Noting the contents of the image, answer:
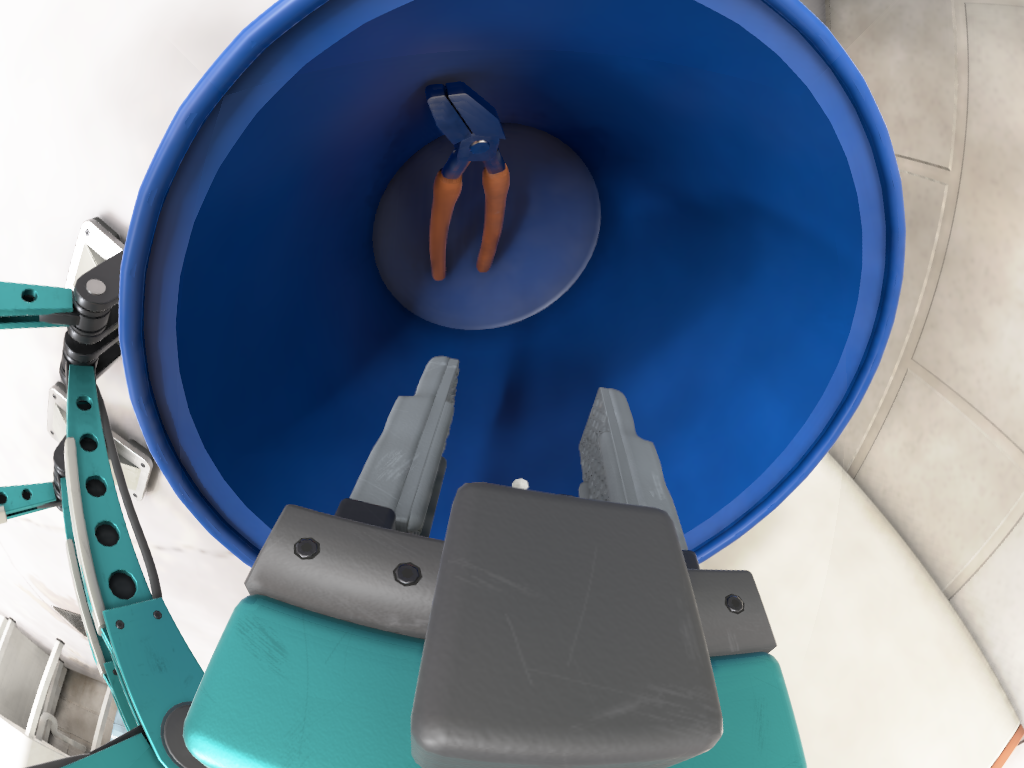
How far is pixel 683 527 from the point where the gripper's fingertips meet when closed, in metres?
0.142

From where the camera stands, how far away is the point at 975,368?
224mm

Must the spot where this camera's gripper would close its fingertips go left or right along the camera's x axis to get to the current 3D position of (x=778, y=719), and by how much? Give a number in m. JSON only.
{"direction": "right", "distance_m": 0.040}

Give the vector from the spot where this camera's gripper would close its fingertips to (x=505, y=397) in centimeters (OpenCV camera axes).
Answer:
(-0.9, 0.4, 20.1)

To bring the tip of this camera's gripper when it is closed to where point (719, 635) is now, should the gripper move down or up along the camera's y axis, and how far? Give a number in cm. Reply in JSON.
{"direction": "down", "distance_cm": 3.7}

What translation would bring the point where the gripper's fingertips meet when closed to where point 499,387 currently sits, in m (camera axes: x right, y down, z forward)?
(-0.015, -0.005, 0.211)

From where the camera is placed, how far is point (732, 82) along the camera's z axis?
13.0 cm

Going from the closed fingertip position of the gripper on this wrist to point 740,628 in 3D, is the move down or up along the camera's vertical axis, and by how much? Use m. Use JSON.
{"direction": "down", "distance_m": 0.037}

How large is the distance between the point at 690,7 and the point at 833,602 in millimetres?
428

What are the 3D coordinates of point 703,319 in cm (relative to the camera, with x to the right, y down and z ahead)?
(13.3, -4.5, 27.3)

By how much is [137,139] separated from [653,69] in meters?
0.475

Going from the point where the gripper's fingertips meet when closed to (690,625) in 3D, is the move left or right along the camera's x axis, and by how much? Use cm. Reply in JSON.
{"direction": "right", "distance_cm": 1.6}

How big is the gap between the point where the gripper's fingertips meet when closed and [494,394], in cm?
20.5

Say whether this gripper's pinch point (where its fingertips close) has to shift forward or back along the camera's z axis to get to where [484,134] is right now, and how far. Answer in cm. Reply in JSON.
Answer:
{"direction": "forward", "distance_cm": 4.1}

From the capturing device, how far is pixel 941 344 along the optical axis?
0.264 meters

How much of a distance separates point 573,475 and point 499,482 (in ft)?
0.169

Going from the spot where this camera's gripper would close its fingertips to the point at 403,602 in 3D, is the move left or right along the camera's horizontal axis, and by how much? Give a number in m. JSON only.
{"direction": "left", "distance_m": 0.021}

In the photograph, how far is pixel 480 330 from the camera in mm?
441

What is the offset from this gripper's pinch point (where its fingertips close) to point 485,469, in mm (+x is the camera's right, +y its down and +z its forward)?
(-23, 53, 140)

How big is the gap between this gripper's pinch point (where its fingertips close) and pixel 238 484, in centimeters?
13.4
